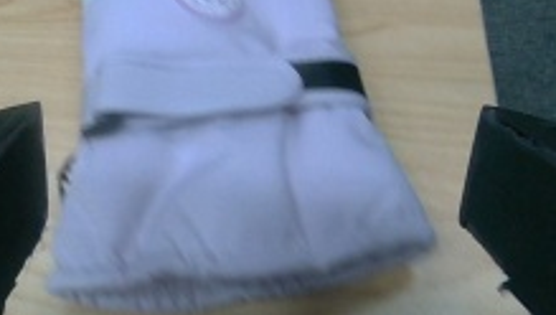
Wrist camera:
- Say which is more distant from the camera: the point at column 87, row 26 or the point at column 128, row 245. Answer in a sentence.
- Ranking the point at column 87, row 26 and the point at column 128, row 245 by depth, the farther comes out as the point at column 87, row 26.
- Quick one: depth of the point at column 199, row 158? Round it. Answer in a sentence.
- Relative to the camera, the point at column 199, row 158 sits at a depth of 17 cm.
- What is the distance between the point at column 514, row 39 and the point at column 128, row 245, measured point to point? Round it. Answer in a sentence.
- The distance from the point at column 514, row 39 to the point at column 128, row 245 is 110 cm.
